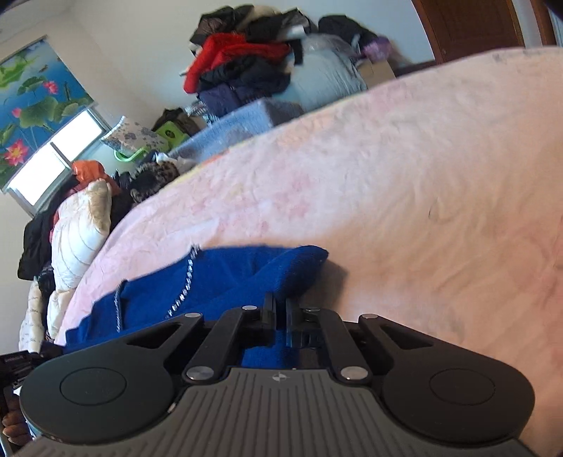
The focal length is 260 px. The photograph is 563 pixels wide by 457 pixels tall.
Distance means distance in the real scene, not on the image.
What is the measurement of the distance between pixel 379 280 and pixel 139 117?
2.875 metres

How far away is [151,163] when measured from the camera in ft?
2.068

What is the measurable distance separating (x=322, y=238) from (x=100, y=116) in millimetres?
2683

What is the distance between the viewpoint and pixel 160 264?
33.6 cm

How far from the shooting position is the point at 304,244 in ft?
0.725

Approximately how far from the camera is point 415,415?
0.039 metres

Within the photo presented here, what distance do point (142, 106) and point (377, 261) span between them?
294.9 centimetres

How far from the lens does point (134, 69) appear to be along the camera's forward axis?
77.76 inches

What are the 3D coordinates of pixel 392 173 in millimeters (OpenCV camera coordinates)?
(101, -55, 213)

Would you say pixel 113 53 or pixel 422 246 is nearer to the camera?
pixel 422 246

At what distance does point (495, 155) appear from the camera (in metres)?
0.155

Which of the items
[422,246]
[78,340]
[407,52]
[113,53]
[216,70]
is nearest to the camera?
[422,246]

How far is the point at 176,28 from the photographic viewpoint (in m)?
1.612

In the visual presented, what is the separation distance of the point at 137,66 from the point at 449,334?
295.2 centimetres

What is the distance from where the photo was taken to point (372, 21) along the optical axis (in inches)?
51.86

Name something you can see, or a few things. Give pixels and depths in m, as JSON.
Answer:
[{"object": "pink bed cover", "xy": [422, 197], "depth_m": 0.179}]

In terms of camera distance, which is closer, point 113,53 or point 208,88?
point 208,88

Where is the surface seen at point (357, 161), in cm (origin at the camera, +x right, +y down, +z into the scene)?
(8.0, -7.6, 25.2)
